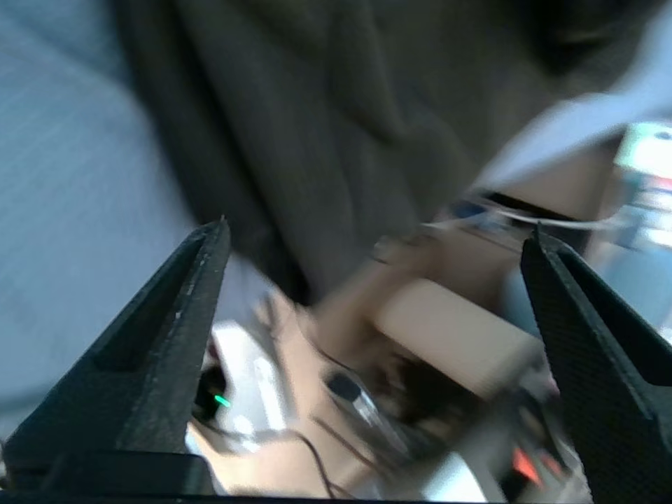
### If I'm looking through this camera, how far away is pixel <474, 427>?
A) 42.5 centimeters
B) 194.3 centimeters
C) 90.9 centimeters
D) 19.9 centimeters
A) 42.5 centimeters

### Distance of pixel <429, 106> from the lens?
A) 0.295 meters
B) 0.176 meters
A) 0.295 meters

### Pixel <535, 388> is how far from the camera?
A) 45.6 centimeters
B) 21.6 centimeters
A) 45.6 centimeters

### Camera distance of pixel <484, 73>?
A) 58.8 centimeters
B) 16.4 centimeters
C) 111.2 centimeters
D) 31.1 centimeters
D) 31.1 centimeters

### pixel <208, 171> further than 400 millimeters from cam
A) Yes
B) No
B) No

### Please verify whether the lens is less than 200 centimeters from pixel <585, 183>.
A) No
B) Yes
B) Yes

